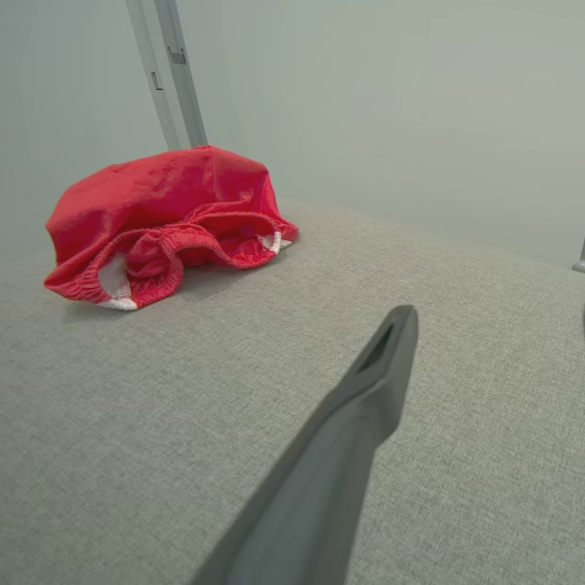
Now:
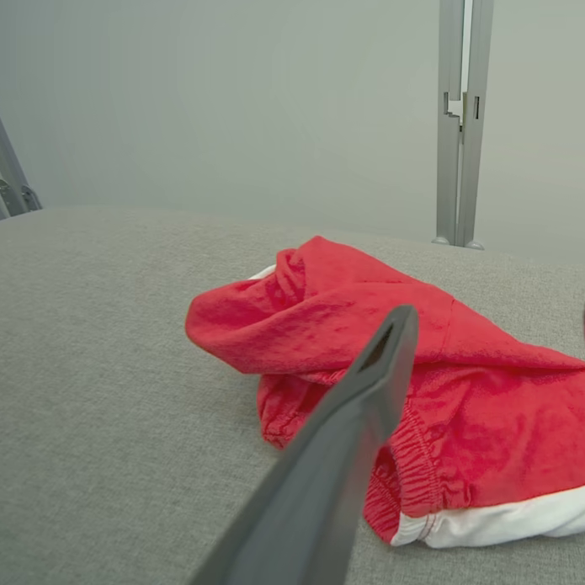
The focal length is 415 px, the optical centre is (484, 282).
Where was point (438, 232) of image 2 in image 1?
[582, 257]
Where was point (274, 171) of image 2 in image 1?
[426, 175]
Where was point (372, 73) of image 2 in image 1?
[542, 83]
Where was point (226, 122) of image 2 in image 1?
[388, 124]
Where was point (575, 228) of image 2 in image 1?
out of view
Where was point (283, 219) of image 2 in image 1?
[425, 223]
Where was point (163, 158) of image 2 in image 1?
[326, 153]
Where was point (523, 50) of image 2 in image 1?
out of view
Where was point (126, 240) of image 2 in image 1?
[299, 239]
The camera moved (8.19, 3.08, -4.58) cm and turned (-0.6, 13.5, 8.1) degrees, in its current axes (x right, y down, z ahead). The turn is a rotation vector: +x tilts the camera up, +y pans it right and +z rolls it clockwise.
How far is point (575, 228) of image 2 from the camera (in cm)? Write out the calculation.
Same point in image 1: out of view, so can't triangulate
Depth by eye: about 77.9 cm
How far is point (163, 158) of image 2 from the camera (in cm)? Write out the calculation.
Same point in image 1: (326, 153)
Lens distortion: too large to triangulate
Depth by eye: about 82.9 cm
